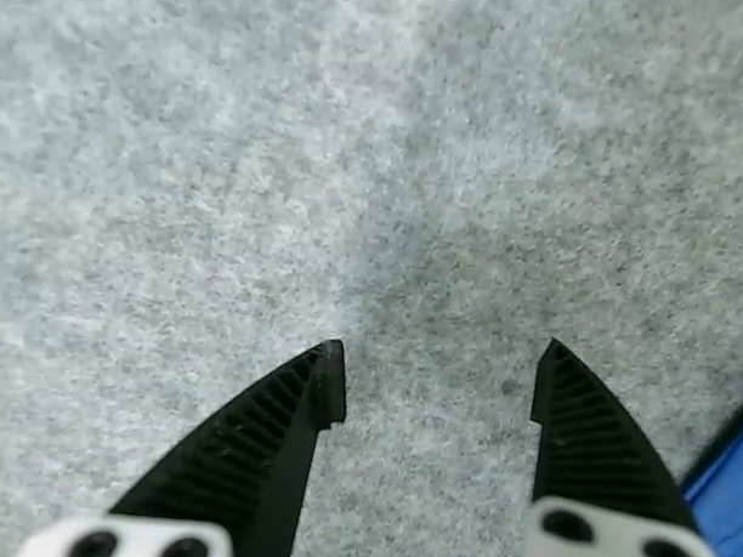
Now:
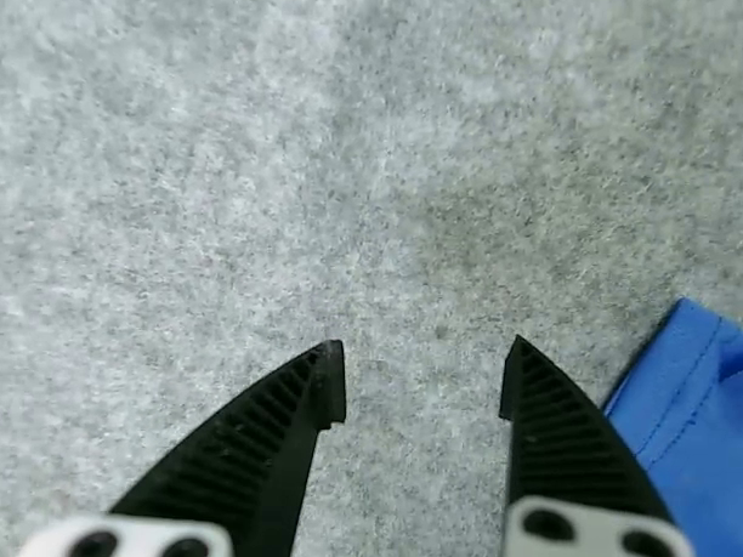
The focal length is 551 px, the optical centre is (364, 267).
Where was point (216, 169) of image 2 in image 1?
[263, 189]
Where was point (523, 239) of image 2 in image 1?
[613, 288]
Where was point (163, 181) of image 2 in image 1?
[198, 200]
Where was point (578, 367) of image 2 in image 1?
[661, 433]
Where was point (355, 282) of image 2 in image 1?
[414, 327]
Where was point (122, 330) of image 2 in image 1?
[139, 369]
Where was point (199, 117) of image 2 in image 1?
[246, 127]
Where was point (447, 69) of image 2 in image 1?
[544, 87]
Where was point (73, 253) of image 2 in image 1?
[86, 277]
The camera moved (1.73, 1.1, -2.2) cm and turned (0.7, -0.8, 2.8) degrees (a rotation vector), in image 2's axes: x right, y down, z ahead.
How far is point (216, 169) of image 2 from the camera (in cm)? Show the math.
In image 1: (263, 189)
Lens distortion: small
With the camera's turn undone = (263, 189) rotated by (-0.7, 0.8, -2.8) degrees = (268, 201)
Parallax in x = 268 - 216 = 52 px
Pixels from centre = 268 - 364 = -96 px
Depth = (focal length * move right - pixels from centre * move ahead) / parallax = (551 * 1.73 - (-96) * (-2.2)) / 52 = (953.23 - 211.2) / 52 = 742.03 / 52 = 14.3 cm
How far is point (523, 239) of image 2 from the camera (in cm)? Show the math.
In image 1: (613, 288)
Lens distortion: small
With the camera's turn undone = (613, 288) rotated by (-0.7, 0.8, -2.8) degrees = (623, 282)
Parallax in x = 623 - 523 = 100 px
Pixels from centre = 623 - 364 = 259 px
Depth = (focal length * move right - pixels from centre * move ahead) / parallax = (551 * 1.73 - 259 * (-2.2)) / 100 = (953.23 - (-569.8)) / 100 = 1523.03 / 100 = 15.2 cm
